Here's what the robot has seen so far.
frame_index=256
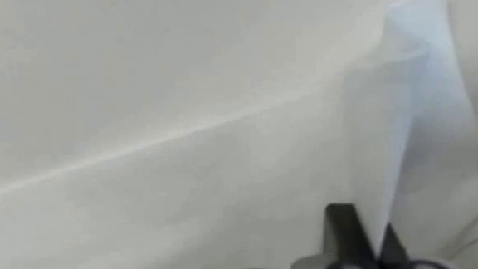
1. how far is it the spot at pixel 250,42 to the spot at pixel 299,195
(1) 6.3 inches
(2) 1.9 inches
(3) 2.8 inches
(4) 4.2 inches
2
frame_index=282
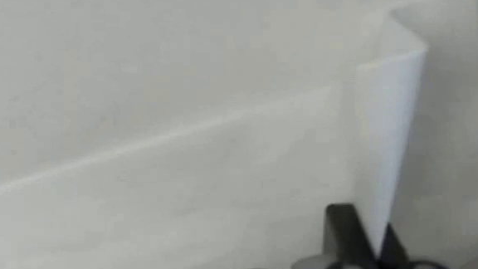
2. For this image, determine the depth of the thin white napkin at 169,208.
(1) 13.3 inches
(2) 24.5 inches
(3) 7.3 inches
3
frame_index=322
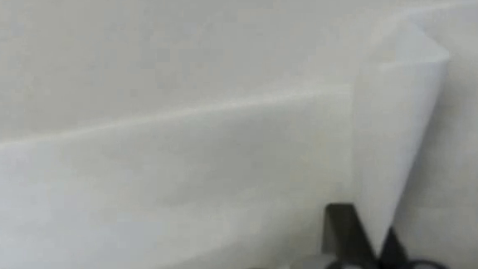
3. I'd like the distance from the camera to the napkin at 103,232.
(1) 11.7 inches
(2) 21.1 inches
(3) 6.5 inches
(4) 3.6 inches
3
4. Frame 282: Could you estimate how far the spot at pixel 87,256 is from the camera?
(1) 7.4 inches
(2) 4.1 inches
1
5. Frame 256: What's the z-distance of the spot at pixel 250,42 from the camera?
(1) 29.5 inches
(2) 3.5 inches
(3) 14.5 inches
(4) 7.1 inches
4
